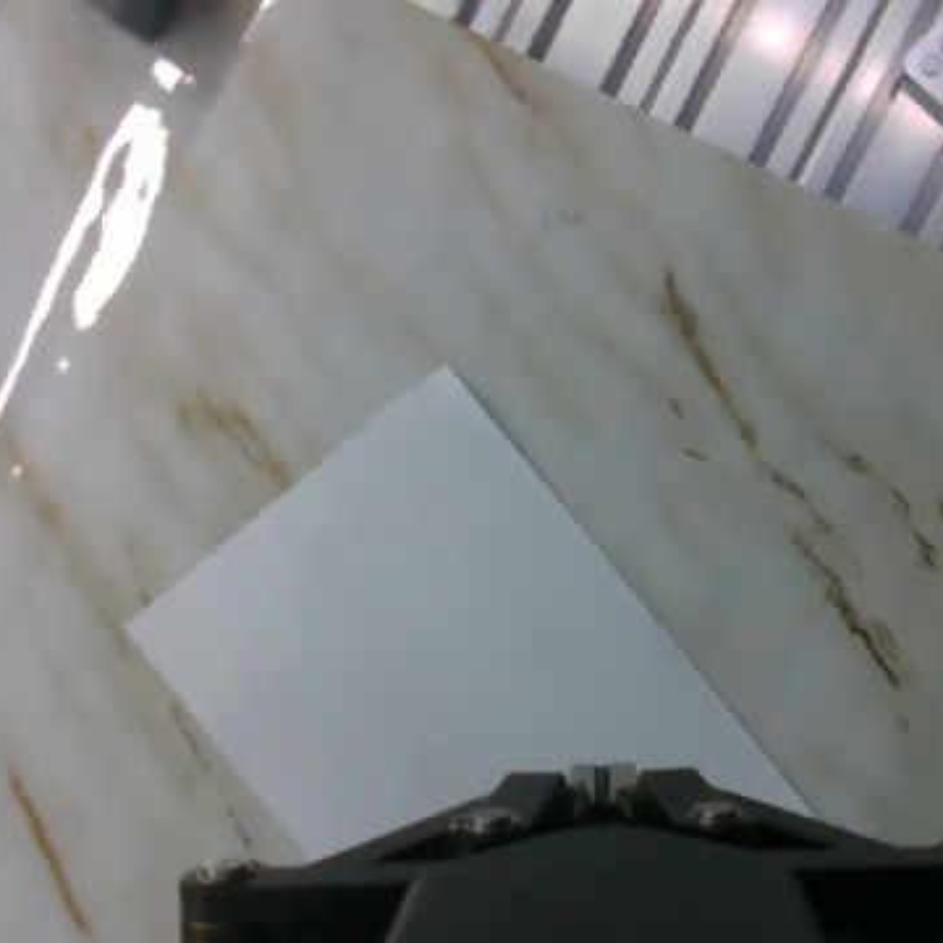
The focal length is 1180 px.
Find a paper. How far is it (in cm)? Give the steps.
Position in the image: (409, 645)
Edges: (304, 847), (624, 586)
Apparent size = √((624 − 304)² + (847 − 586)²) = 413 px
Actual size ≈ 20.6 cm
Distance from the camera = focal length × actual size ÷ apparent size = 1180 × 20.6 ÷ 413 = 58.9 cm
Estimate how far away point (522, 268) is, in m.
0.57
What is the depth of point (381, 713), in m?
0.58
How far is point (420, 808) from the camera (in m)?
0.58
